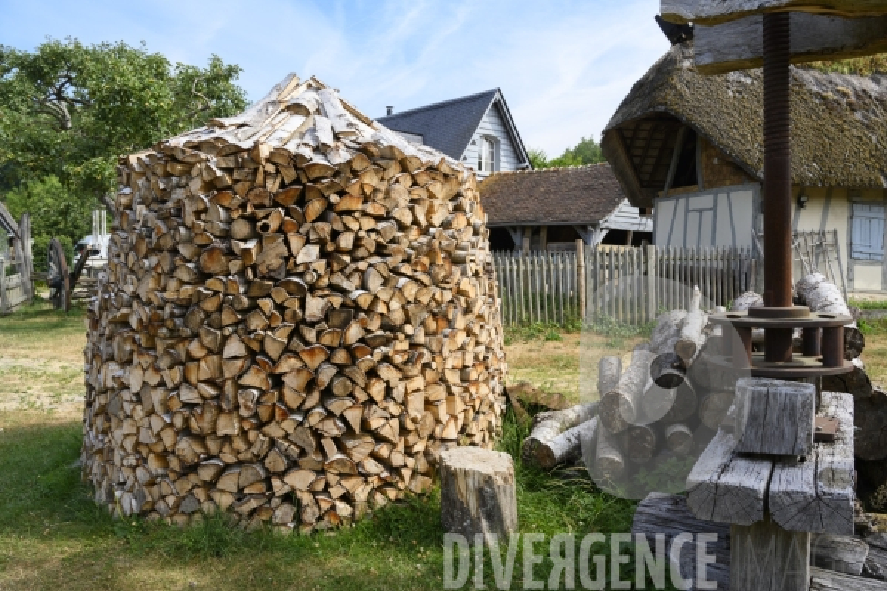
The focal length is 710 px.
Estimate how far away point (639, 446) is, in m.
4.45
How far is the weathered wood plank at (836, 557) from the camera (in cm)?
311.1
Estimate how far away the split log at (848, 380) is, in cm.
405.9
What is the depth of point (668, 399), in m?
4.46
